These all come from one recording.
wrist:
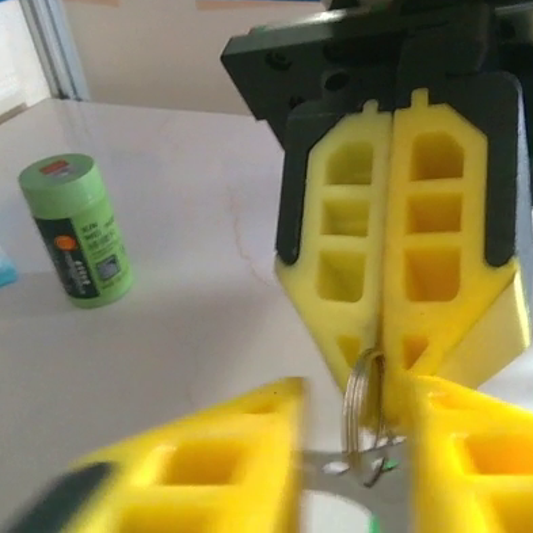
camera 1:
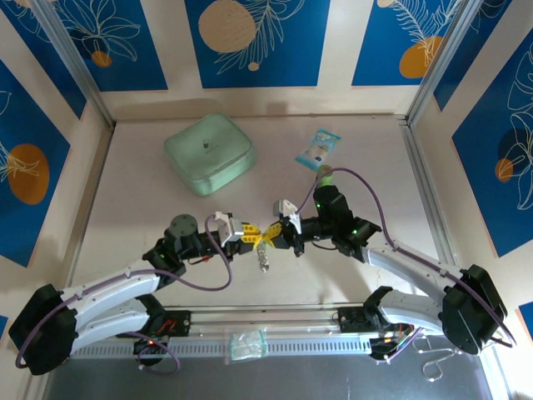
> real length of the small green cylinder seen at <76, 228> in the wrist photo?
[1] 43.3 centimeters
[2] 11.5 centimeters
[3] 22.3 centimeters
2
